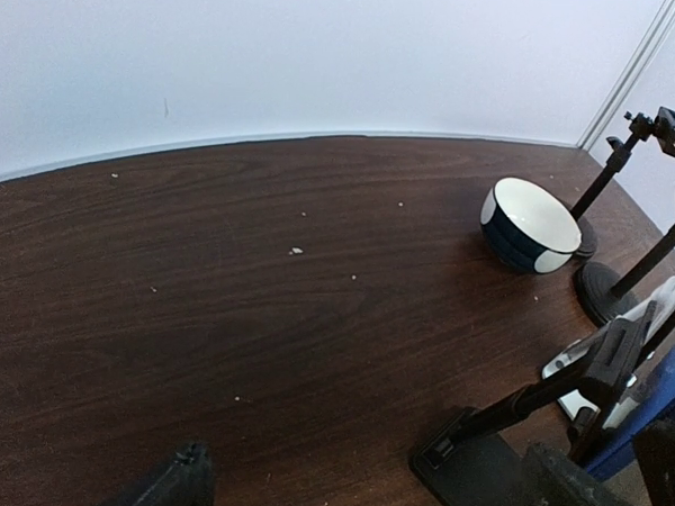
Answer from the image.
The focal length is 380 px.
**Question:** Should the gripper translate right or left in the image frame to increase separation from the stand at pixel (604, 292)?
**Answer:** left

**Question:** Is moving the gripper left a move away from the blue-and-white bowl at pixel (512, 228)? Yes or no?
**Answer:** yes

